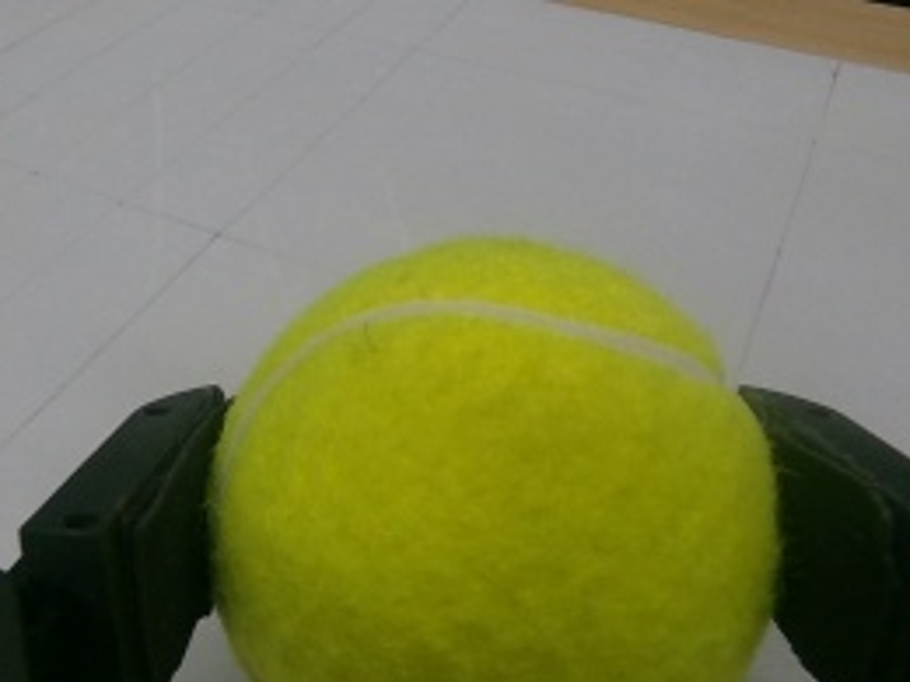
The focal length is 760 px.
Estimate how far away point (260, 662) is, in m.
0.066
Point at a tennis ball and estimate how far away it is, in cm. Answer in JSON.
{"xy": [495, 529], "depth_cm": 5.5}
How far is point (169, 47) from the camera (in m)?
0.242
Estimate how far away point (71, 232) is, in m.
0.183
